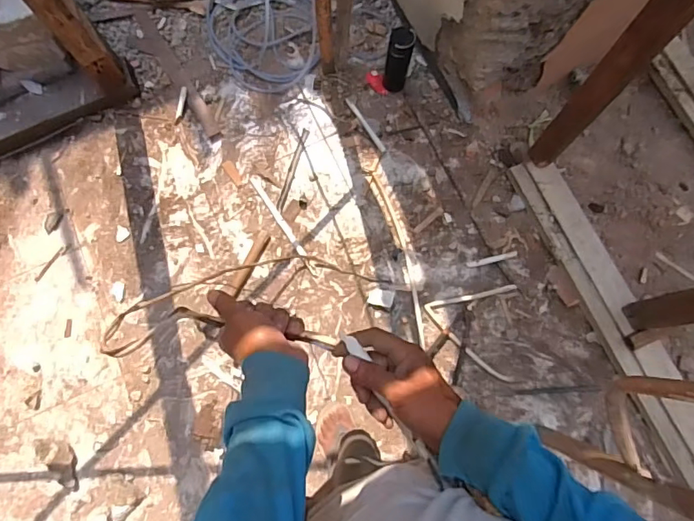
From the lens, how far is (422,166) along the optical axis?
4.757 ft

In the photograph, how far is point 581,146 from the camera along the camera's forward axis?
4.840ft

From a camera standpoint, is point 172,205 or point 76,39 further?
point 172,205

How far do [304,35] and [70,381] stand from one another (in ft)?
3.944

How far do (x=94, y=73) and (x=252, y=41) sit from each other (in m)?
0.470

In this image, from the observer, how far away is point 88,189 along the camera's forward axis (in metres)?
1.459

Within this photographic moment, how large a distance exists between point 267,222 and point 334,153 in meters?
0.282

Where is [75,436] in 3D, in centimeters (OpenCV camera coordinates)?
(-71.0, 45.4, 133.6)

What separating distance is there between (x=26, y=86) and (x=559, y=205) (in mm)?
1574

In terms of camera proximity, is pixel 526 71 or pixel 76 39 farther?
pixel 526 71

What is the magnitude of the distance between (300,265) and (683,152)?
1.143m

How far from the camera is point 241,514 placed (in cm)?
38.4

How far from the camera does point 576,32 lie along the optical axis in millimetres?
1392

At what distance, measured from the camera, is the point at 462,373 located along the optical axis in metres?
1.361

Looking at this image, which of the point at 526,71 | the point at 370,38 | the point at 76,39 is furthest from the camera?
the point at 370,38

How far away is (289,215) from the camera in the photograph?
4.704ft

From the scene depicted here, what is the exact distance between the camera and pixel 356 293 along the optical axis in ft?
4.589

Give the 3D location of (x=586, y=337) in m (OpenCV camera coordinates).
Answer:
(0.632, 0.197, 1.374)

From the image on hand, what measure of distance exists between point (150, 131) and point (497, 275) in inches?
43.27

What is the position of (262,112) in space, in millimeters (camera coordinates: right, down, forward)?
(-258, -453, 1493)

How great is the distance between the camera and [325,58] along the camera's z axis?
1457mm

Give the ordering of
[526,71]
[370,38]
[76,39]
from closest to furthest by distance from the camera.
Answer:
[76,39], [526,71], [370,38]

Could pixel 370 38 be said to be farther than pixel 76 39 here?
Yes
